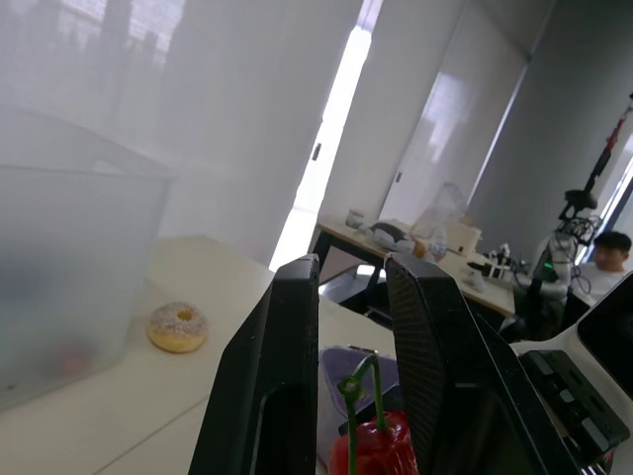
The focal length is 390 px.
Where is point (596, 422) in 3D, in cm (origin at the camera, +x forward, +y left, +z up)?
(15.2, -11.1, -7.4)

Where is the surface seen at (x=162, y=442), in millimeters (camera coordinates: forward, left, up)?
(356, 143, -191)

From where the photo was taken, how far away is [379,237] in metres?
1.507

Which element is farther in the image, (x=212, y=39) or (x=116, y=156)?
(x=212, y=39)

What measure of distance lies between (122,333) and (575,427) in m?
0.418

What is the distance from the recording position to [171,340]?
474 mm

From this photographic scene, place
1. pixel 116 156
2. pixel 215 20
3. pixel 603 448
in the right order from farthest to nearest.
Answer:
pixel 215 20
pixel 116 156
pixel 603 448

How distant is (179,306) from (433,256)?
4.054 ft

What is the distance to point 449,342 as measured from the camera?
62 millimetres

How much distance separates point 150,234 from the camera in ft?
1.319

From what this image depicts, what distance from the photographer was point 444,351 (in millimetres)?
61

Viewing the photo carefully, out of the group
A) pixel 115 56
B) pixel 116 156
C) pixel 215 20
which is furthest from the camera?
pixel 215 20

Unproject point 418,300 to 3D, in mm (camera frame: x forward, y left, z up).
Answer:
(72, -19, -12)

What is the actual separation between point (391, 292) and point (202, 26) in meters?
0.909

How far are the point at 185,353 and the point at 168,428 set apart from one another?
0.123m

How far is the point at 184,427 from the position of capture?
0.380 metres

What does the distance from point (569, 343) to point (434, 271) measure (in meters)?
0.146

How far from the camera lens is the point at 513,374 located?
0.060 metres

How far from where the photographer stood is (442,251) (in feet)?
5.276

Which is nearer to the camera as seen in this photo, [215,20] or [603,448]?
[603,448]

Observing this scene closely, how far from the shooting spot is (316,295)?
77mm

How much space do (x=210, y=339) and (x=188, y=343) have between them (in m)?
0.049
